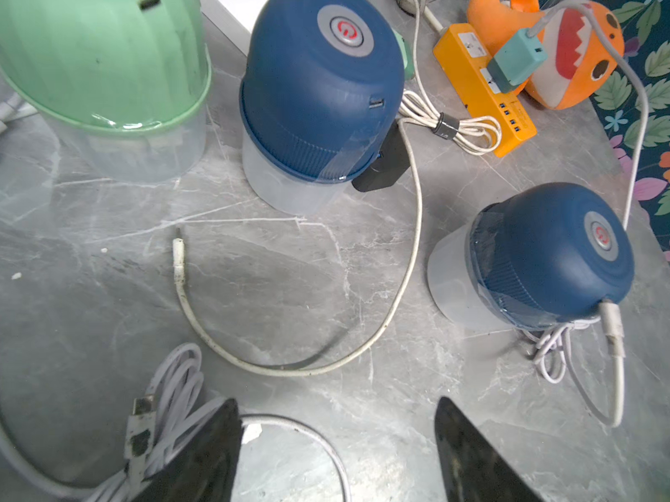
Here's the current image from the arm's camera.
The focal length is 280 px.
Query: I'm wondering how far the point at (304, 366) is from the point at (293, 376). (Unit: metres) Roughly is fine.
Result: The distance is about 0.01 m.
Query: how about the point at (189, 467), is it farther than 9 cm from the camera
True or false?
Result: False.
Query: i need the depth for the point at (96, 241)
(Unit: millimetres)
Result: The depth is 174 mm.
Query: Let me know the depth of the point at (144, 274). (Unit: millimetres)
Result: Somewhere near 177 mm.
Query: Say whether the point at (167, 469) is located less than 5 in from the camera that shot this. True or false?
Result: True.
